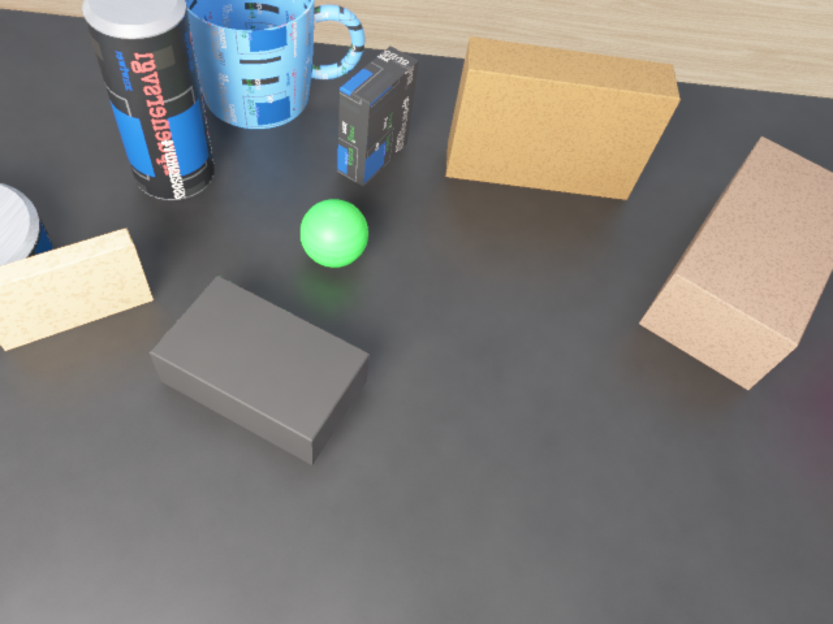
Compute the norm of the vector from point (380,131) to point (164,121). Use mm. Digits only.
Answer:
138
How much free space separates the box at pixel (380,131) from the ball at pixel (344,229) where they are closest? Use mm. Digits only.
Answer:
42
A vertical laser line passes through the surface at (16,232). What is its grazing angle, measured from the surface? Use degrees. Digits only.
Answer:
90
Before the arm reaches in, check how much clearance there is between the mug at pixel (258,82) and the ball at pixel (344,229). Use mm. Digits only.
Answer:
101
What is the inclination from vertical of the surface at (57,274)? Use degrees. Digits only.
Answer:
1
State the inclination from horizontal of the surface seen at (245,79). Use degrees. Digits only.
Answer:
87
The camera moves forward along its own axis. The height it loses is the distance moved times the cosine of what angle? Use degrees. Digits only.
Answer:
33
